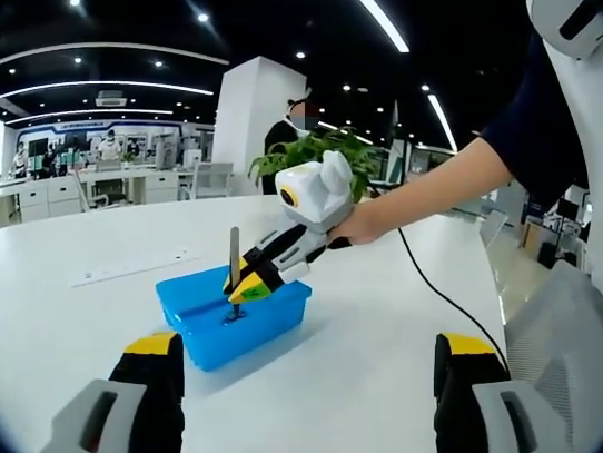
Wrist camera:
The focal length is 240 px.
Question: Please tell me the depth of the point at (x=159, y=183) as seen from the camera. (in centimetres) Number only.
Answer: 216.6

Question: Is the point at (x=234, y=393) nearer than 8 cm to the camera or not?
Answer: No.

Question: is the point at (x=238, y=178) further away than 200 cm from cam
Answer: Yes.

